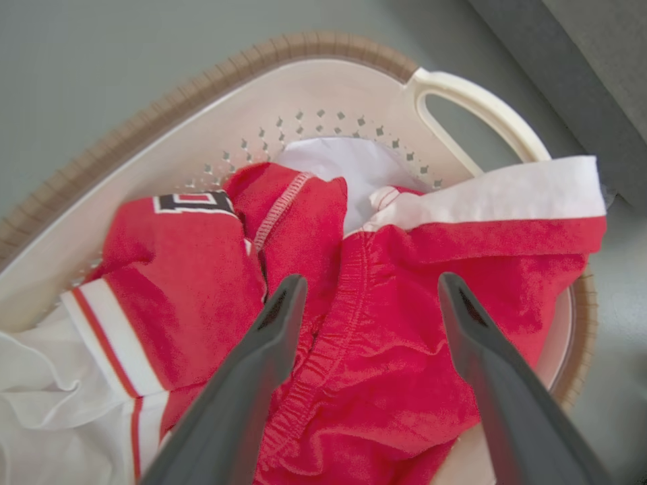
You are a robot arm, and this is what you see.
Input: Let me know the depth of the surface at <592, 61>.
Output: approximately 0.225 metres
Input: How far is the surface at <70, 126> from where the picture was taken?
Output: approximately 0.296 metres
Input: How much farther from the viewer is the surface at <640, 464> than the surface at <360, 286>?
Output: approximately 0.098 metres
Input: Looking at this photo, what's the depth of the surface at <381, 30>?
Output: approximately 0.348 metres
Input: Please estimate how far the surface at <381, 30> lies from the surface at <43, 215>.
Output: approximately 0.341 metres
